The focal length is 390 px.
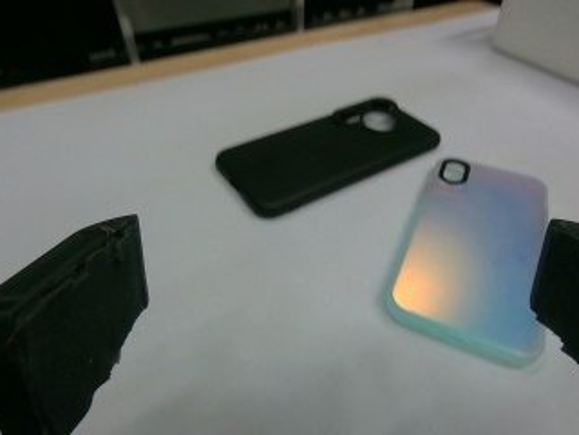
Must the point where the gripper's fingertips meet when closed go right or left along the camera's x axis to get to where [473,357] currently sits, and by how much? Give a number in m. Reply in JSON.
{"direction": "right", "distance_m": 0.072}

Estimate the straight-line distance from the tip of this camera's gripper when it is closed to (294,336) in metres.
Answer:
0.091

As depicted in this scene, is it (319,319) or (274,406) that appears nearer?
(274,406)

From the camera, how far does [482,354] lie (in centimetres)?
18.0

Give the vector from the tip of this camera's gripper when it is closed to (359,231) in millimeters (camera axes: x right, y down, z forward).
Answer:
(29, 2, 126)

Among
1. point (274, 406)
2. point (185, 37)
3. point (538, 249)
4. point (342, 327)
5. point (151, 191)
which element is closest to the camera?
point (274, 406)

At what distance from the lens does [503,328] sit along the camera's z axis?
0.618 ft

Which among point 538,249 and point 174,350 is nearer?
point 174,350

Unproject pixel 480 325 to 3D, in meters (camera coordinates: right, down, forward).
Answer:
(0.095, 0.053, 0.191)

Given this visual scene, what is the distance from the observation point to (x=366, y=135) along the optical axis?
298 mm

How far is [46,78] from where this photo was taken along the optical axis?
159.3cm

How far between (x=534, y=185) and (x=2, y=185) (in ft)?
1.197

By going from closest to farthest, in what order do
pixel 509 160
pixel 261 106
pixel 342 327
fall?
pixel 342 327 < pixel 509 160 < pixel 261 106

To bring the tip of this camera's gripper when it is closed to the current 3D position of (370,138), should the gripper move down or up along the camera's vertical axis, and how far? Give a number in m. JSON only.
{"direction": "up", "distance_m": 0.066}

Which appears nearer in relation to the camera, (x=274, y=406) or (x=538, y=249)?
(x=274, y=406)

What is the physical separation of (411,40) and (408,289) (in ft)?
1.232

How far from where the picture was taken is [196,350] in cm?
18.2

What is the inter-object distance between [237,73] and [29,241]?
25.2cm

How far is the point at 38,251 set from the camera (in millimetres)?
225

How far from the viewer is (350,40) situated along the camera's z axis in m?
0.465

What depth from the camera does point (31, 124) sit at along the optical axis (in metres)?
0.323

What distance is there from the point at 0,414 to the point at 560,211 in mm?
296

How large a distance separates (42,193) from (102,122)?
0.090m

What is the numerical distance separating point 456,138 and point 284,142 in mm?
141

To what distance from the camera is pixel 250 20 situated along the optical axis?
1.892 meters

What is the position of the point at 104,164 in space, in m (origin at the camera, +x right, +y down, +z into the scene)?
(-0.133, -0.038, 0.284)

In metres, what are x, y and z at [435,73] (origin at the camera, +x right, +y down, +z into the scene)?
(0.152, -0.150, 0.403)
